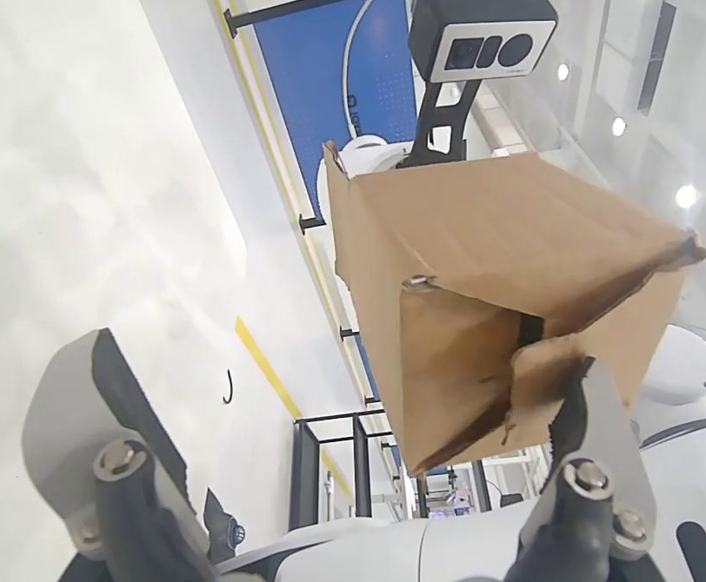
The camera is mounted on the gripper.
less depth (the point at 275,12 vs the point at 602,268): point at 602,268
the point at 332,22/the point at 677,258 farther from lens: point at 332,22
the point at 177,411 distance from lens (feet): 1.3
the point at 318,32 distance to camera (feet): 8.9
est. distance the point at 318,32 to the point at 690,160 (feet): 12.8
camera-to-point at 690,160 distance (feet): 13.6
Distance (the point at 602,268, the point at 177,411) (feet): 1.2
